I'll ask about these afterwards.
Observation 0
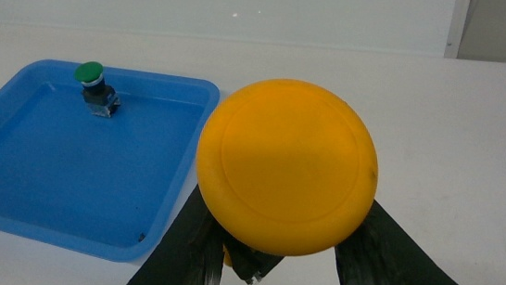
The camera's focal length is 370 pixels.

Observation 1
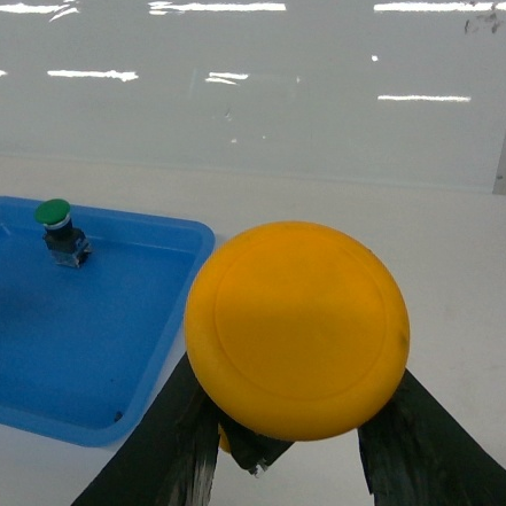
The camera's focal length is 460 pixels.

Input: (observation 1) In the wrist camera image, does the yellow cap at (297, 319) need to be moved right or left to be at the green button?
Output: Left
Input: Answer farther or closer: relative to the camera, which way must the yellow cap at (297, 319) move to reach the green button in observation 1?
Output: Farther
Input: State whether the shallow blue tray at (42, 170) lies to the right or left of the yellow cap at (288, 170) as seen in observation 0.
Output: Left
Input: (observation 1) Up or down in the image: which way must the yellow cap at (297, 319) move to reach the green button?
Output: Up
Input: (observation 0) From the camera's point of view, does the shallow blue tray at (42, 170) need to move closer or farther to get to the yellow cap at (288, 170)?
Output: Closer
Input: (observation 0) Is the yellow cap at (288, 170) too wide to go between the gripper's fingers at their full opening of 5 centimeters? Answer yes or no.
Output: No
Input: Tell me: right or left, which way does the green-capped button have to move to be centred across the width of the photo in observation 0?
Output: Right
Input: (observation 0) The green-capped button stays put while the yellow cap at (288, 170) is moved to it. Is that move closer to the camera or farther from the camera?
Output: Farther
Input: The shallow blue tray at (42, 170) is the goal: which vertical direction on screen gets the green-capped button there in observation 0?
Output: Down
